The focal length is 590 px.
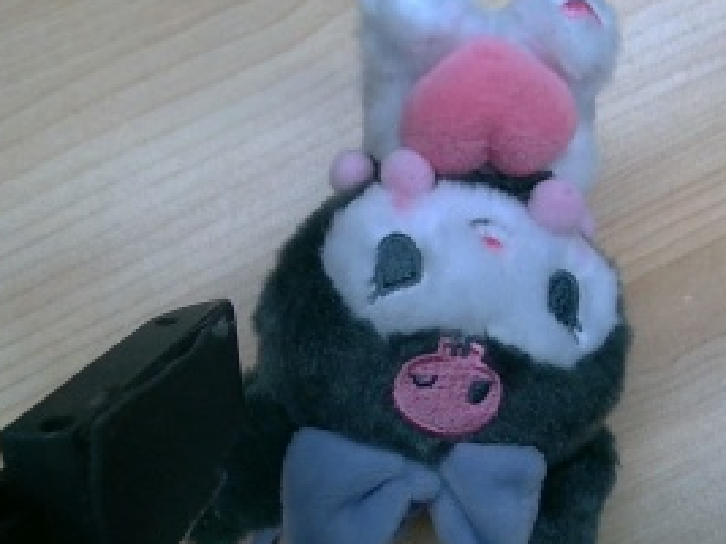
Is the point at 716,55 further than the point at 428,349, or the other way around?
the point at 716,55

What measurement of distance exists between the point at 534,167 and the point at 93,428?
8.0 centimetres

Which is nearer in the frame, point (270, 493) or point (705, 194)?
point (270, 493)

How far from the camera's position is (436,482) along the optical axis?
103mm

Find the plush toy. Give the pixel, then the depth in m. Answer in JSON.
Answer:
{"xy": [458, 333], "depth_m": 0.099}

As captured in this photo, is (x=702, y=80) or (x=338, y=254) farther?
(x=702, y=80)

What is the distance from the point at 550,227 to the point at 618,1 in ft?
0.30

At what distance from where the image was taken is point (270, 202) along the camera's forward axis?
6.38 inches

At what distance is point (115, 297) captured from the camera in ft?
0.54

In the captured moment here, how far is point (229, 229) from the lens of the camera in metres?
0.16

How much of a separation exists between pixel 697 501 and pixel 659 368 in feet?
0.11

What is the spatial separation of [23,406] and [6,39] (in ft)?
0.34

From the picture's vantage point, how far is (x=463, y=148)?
0.10 metres

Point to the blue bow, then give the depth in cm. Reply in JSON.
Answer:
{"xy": [490, 507], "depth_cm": 10.0}

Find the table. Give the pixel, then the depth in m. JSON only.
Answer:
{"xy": [36, 140], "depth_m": 0.176}

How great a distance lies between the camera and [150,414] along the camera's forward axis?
7.3 cm

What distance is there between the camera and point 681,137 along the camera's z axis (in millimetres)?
146

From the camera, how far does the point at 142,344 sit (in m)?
0.08

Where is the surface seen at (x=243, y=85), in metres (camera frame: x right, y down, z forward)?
(-0.032, -0.051, 0.169)

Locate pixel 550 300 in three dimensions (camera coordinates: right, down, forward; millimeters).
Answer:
(33, 5, 101)
